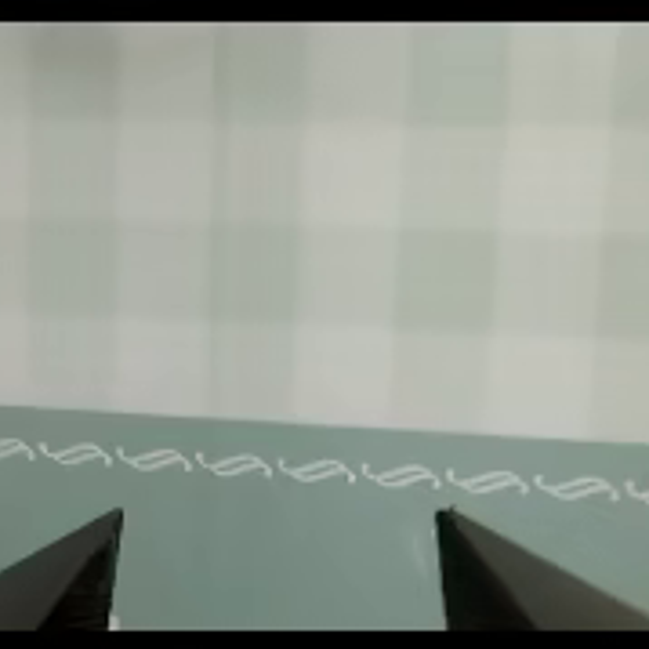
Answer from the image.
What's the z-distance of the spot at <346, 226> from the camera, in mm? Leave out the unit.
351

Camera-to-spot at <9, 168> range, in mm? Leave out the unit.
360

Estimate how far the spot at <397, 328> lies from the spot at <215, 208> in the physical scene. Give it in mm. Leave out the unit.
92

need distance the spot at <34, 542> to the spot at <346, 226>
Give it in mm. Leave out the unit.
196

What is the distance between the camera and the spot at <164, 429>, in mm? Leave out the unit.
358

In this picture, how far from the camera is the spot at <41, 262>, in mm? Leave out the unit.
361

